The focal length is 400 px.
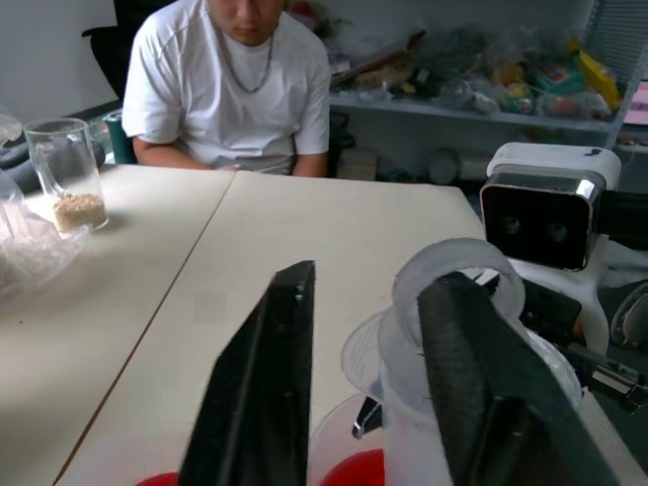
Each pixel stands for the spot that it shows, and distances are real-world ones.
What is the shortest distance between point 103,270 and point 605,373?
1.408 feet

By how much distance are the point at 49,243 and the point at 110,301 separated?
3.58 inches

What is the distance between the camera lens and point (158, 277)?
41.3 cm

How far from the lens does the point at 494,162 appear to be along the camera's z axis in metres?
0.168

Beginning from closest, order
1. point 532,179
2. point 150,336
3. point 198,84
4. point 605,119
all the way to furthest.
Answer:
point 532,179 → point 150,336 → point 198,84 → point 605,119

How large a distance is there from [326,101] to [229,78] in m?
0.234

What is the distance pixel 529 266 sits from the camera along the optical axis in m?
0.177

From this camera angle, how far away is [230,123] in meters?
0.909

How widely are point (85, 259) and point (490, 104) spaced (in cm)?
136.1

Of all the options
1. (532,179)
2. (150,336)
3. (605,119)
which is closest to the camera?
(532,179)

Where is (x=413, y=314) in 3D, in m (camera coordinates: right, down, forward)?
(0.022, 0.017, 0.097)

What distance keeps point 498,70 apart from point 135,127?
1.257 m

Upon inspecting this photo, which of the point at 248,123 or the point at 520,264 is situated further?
the point at 248,123

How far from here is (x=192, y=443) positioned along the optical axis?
0.056 metres

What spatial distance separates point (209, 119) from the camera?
88.9 cm

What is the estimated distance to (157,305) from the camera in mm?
379

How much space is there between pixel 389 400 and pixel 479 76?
1621 mm

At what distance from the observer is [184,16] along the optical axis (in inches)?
31.72

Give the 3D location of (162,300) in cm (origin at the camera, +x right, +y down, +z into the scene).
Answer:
(-15.6, 5.4, 38.6)

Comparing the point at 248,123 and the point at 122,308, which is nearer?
the point at 122,308

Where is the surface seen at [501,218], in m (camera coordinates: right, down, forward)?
(0.073, -0.011, 0.164)

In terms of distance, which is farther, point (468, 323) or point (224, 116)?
point (224, 116)

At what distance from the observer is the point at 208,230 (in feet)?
1.657
